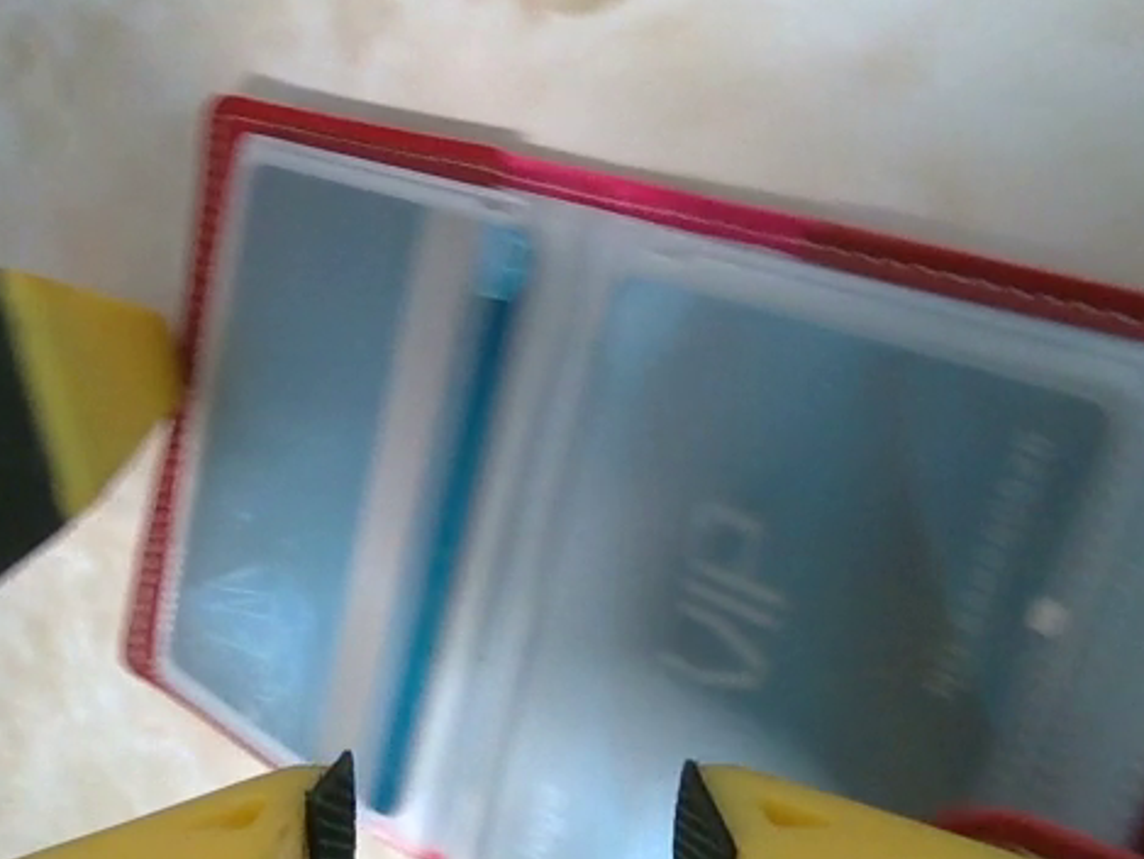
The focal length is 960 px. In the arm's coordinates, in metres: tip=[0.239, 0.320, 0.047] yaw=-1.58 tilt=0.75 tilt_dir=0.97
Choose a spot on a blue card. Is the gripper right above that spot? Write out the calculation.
Blue card: at (837, 586)
Spot straight below the gripper: (663, 726)
Error right in the picture: about 0.021 m
Error up in the picture: about 0.020 m
Picture right, in the arm's axes = (cos(yaw), sin(yaw)) = (cos(-1.58), sin(-1.58)) = (-0.009, -1.000)
Picture up, in the arm's axes = (-sin(yaw), cos(yaw)) = (1.000, -0.009)
Move = error right * picture right + error up * picture up = 0.021 * (-0.009, -1.000) + 0.020 * (1.000, -0.009) = (0.020, -0.021) m
Target = tip + move = (0.239, 0.320) + (0.020, -0.021) = (0.259, 0.299) m
Length of the move = sqrt(0.020^2 + (-0.021)^2) = 0.029 m
Lined up (within 0.02 m)? 0.029 >= 0.02, so no
